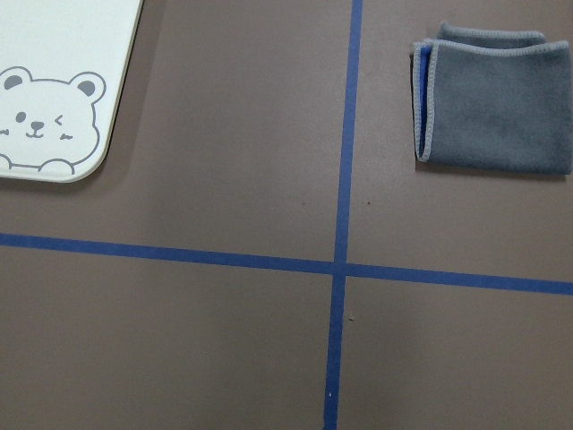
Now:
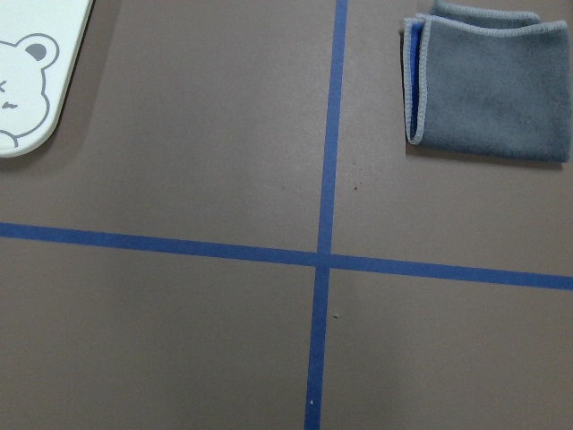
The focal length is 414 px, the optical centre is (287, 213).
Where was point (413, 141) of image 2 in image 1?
[421, 158]
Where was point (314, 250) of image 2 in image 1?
[331, 260]
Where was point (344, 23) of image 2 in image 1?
[357, 49]
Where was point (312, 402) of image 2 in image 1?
[330, 395]
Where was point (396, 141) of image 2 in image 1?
[406, 159]
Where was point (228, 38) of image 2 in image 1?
[252, 69]
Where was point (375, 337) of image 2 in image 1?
[387, 337]
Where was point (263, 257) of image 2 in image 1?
[286, 266]
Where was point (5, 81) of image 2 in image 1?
[62, 116]
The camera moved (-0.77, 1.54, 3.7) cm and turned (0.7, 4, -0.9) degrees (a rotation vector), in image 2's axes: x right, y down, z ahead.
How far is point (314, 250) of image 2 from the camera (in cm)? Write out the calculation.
In image 1: (331, 260)
Lens distortion: small
Corrected for the turn = (331, 260) rotated by (-0.7, -4, 0.9) degrees = (301, 265)
Parallax in y = 265 - 250 = 15 px
Pixels from centre = 265 - 213 = 52 px
Depth = (focal length · move down - pixels from centre · move ahead) / parallax = (414 · 1.54 - 52 · 3.7) / 15 = (637.56 - 192.4) / 15 = 445.16 / 15 = 29.7 cm
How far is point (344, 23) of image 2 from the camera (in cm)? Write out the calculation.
In image 1: (357, 49)
Lens distortion: small
Corrected for the turn = (357, 49) rotated by (-0.7, -4, 0.9) degrees = (330, 57)
Parallax in y = 57 - 23 = 34 px
Pixels from centre = 57 - 213 = -156 px
Depth = (focal length · move down - pixels from centre · move ahead) / parallax = (414 · 1.54 - (-156) · 3.7) / 34 = (637.56 - (-577.2)) / 34 = 1214.76 / 34 = 35.7 cm
